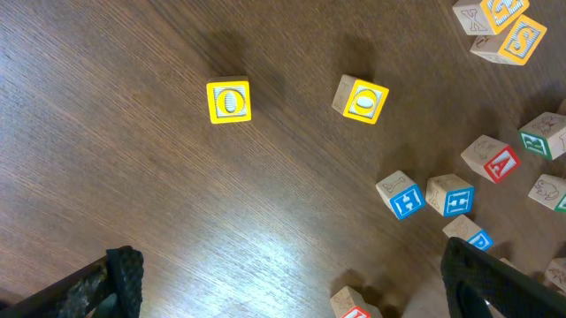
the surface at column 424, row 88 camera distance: 262 millimeters
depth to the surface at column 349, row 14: 227 millimeters
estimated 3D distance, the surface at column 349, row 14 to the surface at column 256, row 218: 203 millimeters
